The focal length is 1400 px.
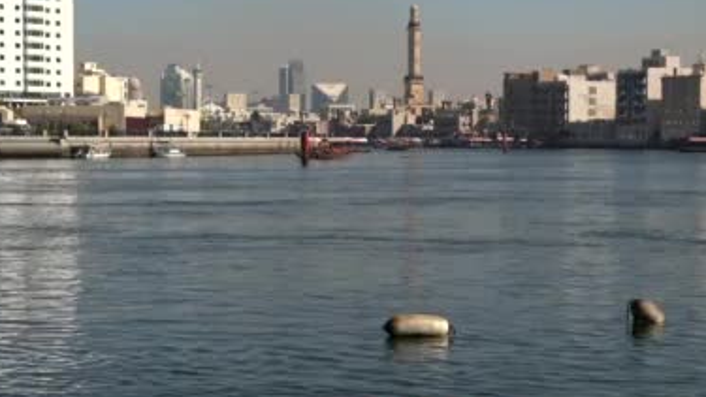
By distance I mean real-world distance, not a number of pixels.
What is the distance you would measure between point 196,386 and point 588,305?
16.2m

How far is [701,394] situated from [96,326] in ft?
53.9

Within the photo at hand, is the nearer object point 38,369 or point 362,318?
point 38,369

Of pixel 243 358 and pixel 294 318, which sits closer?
pixel 243 358

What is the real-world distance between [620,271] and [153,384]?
26.2m

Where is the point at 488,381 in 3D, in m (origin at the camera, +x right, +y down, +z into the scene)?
(2.82, 3.80, 29.05)

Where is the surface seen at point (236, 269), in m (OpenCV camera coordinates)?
(-4.26, 2.61, 51.29)

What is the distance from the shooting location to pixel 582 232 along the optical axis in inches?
2773

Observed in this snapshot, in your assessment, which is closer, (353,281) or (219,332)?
(219,332)

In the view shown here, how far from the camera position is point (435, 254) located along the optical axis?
189ft

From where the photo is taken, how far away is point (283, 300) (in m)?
42.1

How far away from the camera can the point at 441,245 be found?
62.4m

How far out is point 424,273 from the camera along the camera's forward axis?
1971 inches

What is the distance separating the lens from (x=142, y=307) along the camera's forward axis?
133 ft

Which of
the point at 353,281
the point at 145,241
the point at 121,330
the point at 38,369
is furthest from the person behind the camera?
the point at 145,241

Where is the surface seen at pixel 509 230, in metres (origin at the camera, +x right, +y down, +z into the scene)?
(8.00, 1.64, 71.48)

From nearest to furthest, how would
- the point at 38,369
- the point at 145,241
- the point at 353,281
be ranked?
the point at 38,369 < the point at 353,281 < the point at 145,241

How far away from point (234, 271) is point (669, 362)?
2251 cm

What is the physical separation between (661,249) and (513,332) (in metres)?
26.8

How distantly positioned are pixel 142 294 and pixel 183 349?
1124 cm

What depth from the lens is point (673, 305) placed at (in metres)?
41.0

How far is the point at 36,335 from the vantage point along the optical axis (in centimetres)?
3523

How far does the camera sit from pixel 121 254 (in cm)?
5741
